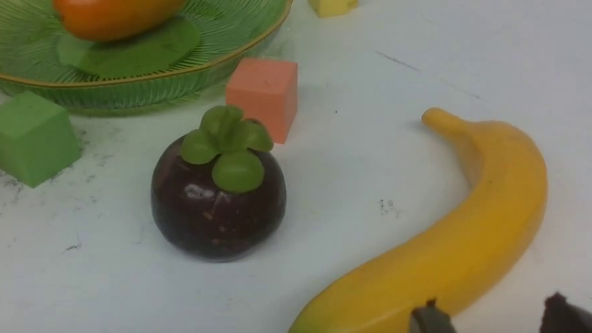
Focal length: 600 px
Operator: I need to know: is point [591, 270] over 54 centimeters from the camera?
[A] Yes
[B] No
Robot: [B]
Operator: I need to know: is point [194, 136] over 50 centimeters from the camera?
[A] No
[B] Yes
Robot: [A]
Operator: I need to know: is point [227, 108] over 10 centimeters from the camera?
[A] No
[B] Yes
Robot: [B]
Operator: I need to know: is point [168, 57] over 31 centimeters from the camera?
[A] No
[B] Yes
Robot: [B]
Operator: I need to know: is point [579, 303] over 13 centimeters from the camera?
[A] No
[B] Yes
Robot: [B]
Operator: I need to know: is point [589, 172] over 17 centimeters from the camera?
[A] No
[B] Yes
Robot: [B]
